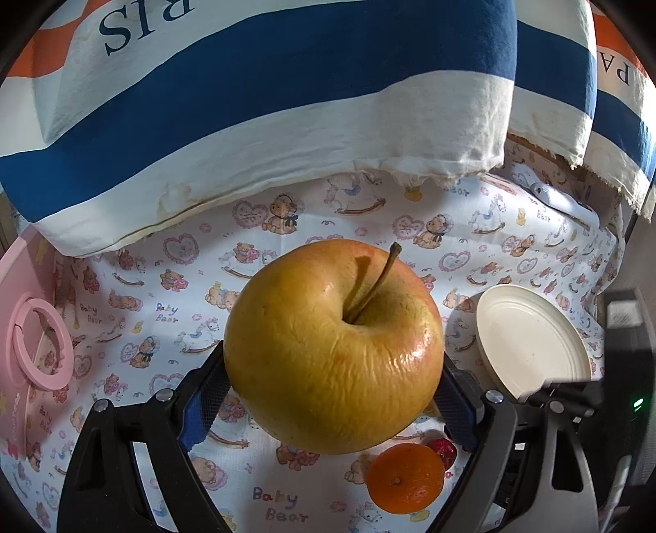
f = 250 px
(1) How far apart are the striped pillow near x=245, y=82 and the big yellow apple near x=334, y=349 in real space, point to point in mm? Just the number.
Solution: 133
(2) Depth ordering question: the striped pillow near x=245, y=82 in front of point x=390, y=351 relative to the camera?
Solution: No
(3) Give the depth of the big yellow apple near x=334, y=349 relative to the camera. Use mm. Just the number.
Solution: 67
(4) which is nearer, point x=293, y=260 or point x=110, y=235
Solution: point x=293, y=260
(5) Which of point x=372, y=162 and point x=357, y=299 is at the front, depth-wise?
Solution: point x=357, y=299
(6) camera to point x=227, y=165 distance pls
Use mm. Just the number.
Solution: 123
